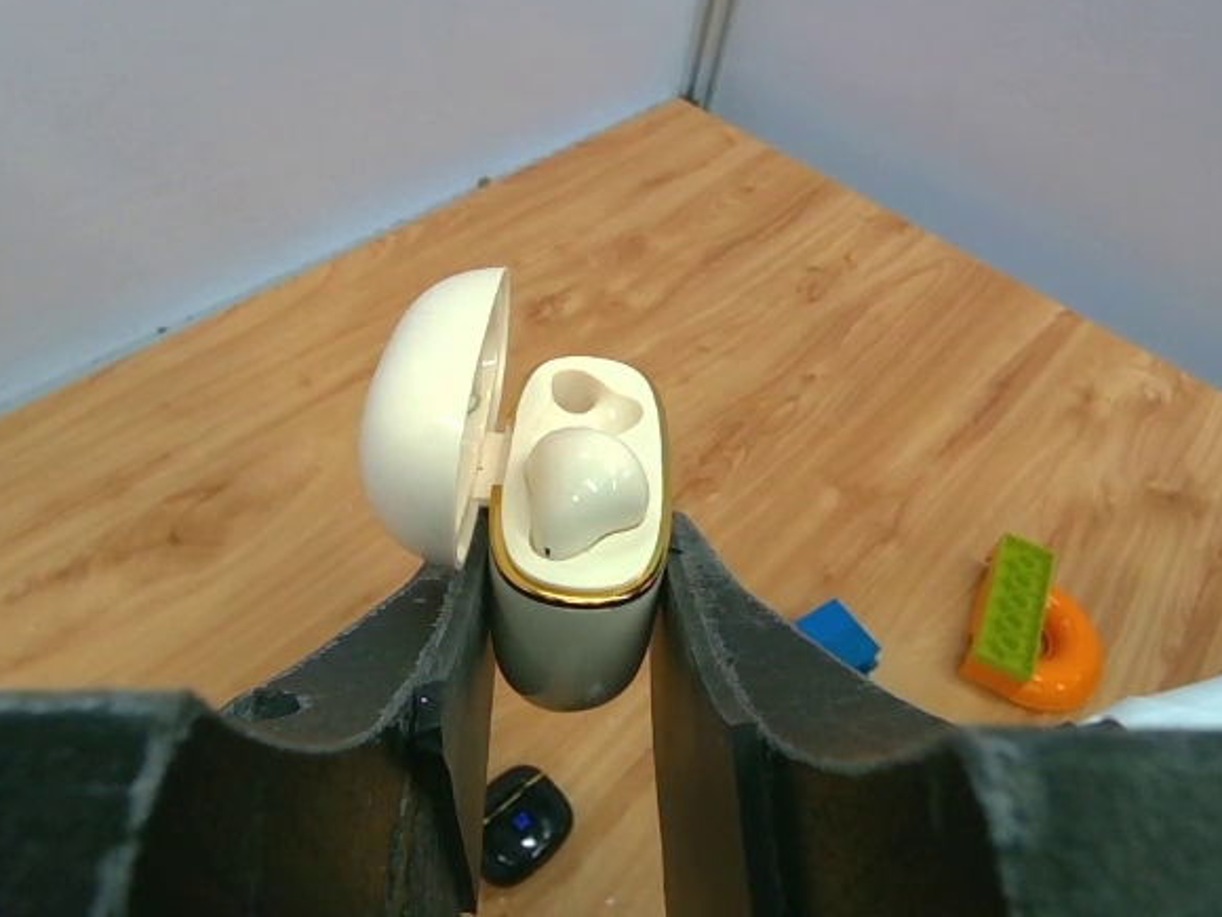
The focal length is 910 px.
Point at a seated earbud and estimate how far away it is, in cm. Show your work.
Position in the image: (586, 475)
Edge pixels: (529, 497), (648, 485)
Apparent size = √((648 - 529)² + (497 - 485)²) = 120 px
Actual size ≈ 1.5 cm
Distance = focal length × actual size / apparent size = 910 × 1.5 / 120 = 11.4 cm
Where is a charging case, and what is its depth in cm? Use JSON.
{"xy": [443, 462], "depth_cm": 10.2}
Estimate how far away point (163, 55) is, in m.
0.549
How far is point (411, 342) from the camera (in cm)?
11.2
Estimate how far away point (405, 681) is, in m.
0.082
